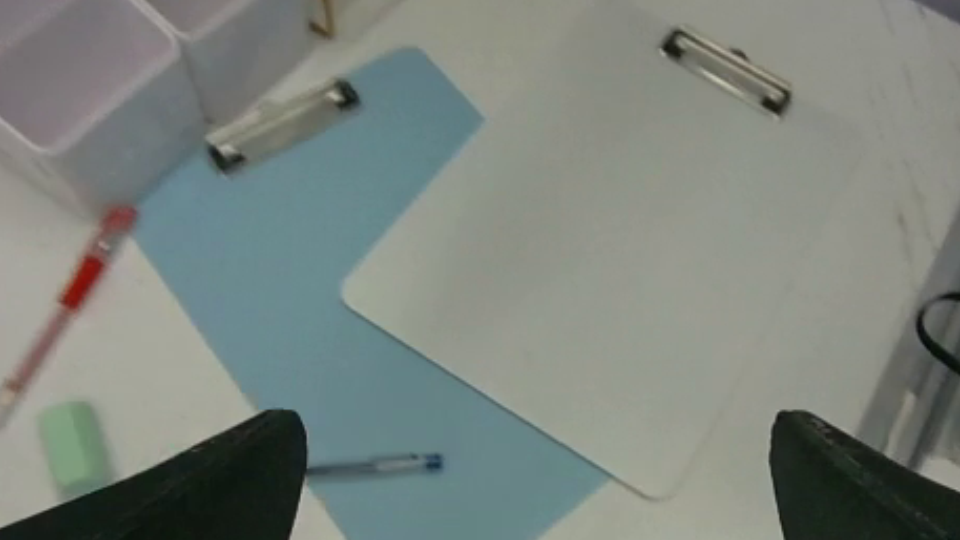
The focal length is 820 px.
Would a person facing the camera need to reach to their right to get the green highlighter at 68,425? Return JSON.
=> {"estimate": "yes"}
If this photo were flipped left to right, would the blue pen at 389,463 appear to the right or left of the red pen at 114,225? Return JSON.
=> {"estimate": "left"}
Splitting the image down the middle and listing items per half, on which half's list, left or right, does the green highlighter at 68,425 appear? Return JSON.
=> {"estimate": "left"}
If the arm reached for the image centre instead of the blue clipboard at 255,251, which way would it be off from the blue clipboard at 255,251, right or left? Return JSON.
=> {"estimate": "right"}
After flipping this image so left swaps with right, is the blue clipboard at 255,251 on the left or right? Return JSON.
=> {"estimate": "right"}
